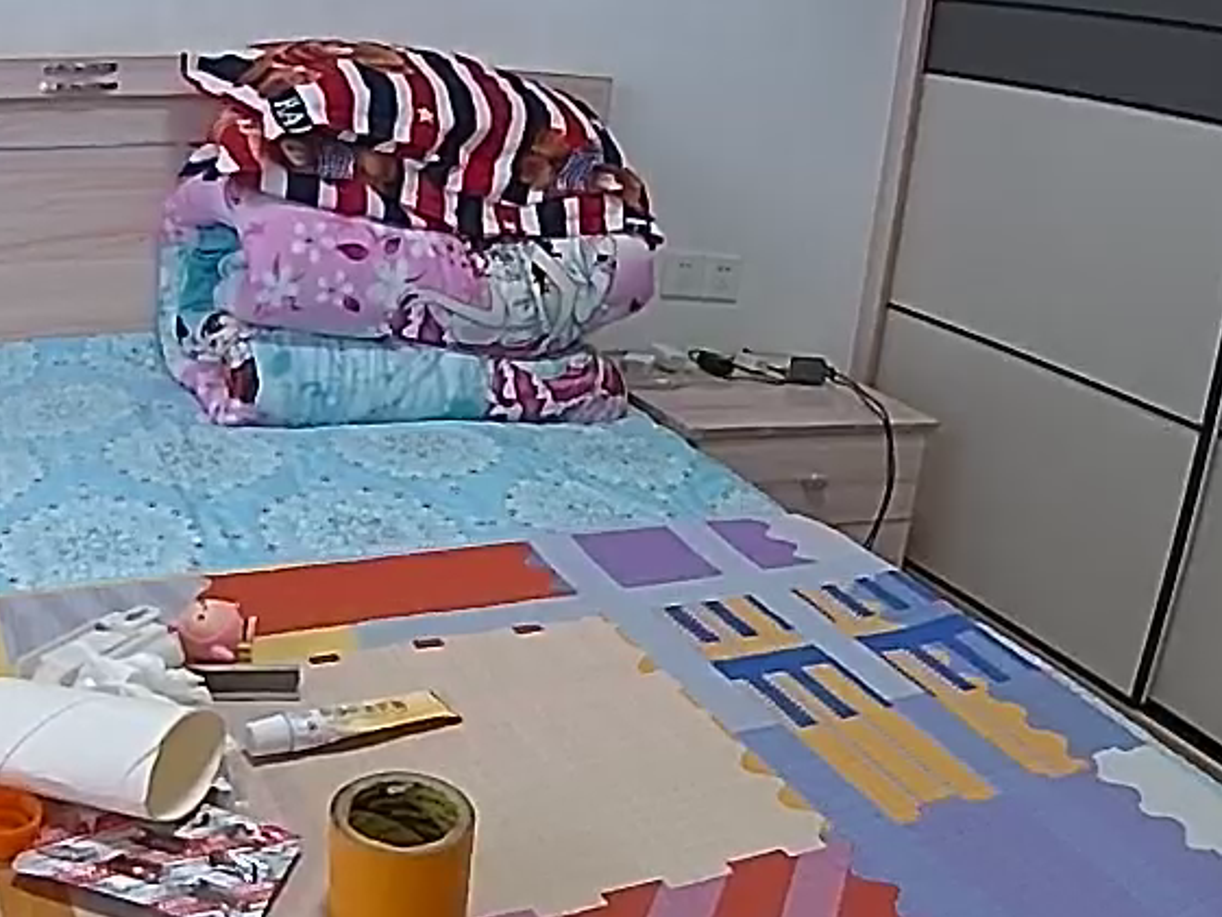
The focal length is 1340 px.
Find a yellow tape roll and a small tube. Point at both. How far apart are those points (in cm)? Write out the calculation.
Yellow tape roll: at (401, 861), depth ≈ 41.0 cm
Small tube: at (347, 719), depth ≈ 53.3 cm
Gap in the image plane ≈ 5.6 cm
Depth gap = 53.3 - 41.0 = 12.3 cm
Total distance = sqrt(gap in the image plane^2 + depth gap^2) = sqrt(5.6^2 + 12.3^2) = 13.5 cm
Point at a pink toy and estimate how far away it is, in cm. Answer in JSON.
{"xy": [221, 628], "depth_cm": 56.1}
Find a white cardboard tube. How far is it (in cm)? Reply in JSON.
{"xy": [79, 752], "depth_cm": 43.6}
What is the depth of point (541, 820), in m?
0.501
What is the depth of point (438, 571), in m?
0.679
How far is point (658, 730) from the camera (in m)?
0.570
